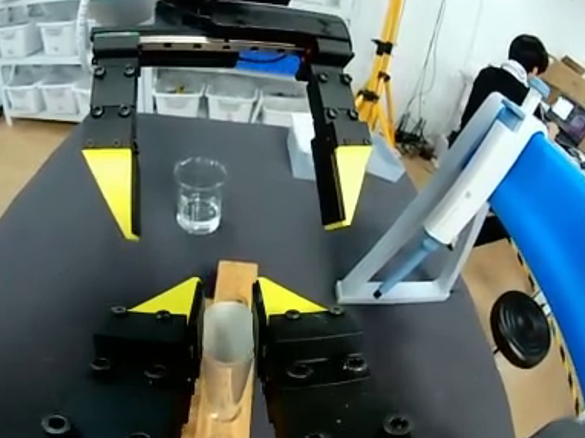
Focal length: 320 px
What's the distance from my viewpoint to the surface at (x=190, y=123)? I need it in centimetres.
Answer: About 63.1 centimetres.
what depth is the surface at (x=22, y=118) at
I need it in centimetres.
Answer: About 172.3 centimetres.
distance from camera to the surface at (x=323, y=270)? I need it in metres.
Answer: About 0.415 metres.
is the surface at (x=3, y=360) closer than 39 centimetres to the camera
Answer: Yes.
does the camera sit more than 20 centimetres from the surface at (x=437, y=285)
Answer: Yes.
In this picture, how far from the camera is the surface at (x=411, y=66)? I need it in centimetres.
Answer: About 220.8 centimetres.
